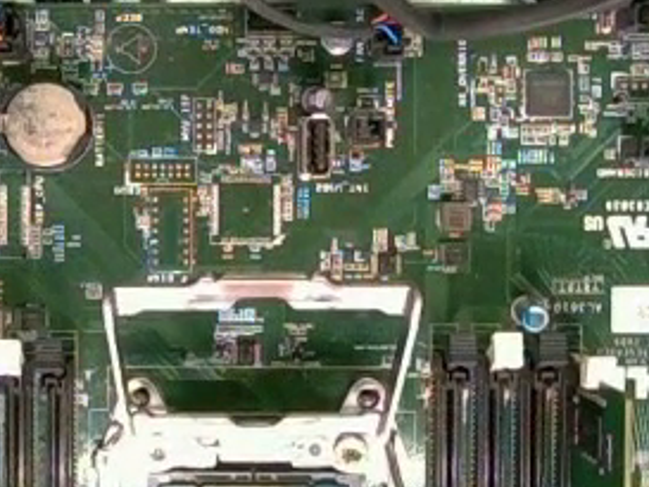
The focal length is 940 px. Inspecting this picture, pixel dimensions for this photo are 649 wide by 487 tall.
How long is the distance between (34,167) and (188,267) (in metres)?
0.04

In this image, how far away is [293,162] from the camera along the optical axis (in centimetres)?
23.1

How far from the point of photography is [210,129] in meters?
0.23

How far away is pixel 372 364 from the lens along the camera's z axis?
9.28 inches

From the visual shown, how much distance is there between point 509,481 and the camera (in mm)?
238

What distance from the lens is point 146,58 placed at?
8.86 inches

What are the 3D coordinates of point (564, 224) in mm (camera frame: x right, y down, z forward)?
(58, -5, 239)

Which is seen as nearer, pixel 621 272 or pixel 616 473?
pixel 616 473

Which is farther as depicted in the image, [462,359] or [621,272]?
[621,272]

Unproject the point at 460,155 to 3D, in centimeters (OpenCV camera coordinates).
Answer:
(3.3, -2.2, 23.5)

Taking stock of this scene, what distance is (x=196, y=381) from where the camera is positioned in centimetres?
23.2

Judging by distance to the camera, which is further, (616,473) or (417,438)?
(417,438)

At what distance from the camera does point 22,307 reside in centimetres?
22.6

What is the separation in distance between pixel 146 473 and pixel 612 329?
0.12 meters

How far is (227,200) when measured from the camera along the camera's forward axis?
0.23 metres

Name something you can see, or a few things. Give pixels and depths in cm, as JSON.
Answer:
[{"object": "cpu cover", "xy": [262, 298], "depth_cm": 23.1}]

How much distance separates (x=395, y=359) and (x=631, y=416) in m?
0.05

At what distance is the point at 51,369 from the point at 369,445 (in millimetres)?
78
